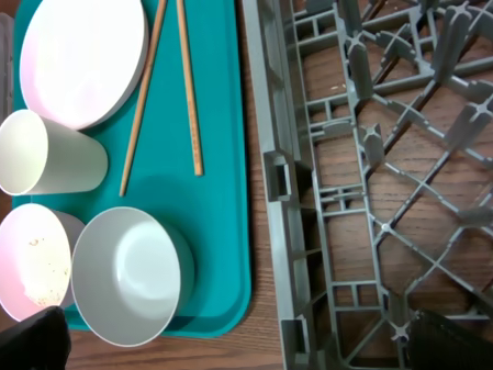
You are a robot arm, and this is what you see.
[request] Of the gripper's left or right sides in the wrist camera view, which one lacks the white cup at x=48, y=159?
[reply] right
[request] Suppose a toy car drives from the white cup straight to the photo's right side. Does it have to cross the middle of the photo?
[reply] yes
